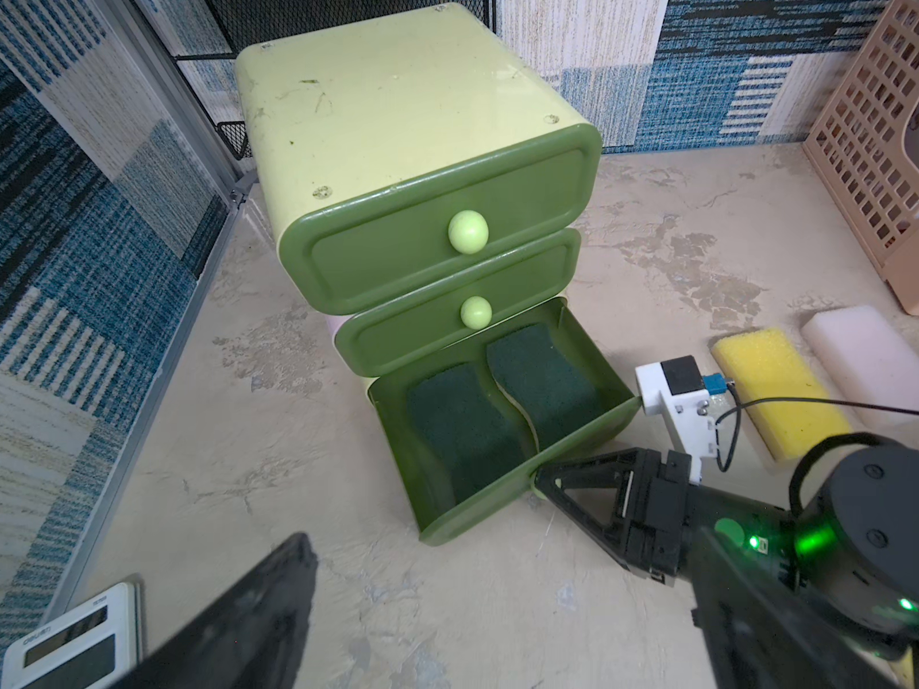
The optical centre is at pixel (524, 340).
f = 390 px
What would the coordinates of the sponge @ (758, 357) be in the camera's reference frame (x right, y down, z forward), in inches?
Answer: 9.7, 0.8, 14.9
